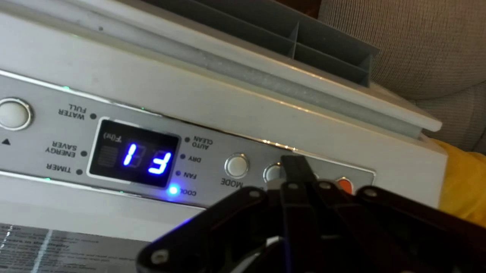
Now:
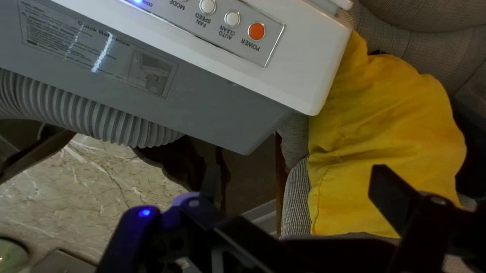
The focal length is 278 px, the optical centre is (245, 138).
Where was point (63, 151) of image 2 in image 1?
out of view
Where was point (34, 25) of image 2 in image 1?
[4, 247]
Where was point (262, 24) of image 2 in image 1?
[347, 179]
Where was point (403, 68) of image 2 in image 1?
[460, 157]
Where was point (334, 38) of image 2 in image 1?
[433, 171]
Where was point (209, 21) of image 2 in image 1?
hidden
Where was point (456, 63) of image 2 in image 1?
[467, 122]
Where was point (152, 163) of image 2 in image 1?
out of view
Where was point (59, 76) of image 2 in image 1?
out of view
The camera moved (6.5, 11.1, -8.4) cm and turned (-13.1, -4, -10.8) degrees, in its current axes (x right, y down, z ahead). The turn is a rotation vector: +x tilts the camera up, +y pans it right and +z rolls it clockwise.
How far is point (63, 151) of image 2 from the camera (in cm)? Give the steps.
Same point in image 1: out of view, so can't triangulate
Depth ≈ 66.2 cm
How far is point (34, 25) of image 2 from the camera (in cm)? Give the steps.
Same point in image 1: (4, 247)
Lens distortion: small
Corrected for the turn = (4, 247) rotated by (13.1, 4, 10.8) degrees = (36, 135)
Shift in y = 135 - 25 = 110 px
Pixels from centre = 135 - 138 = -3 px
Depth = (focal length · move down - pixels from centre · move ahead) / shift = (278 · 11.1 - (-3) · (-8.4)) / 110 = (3085.8 - 25.2) / 110 = 3060.6 / 110 = 27.8 cm
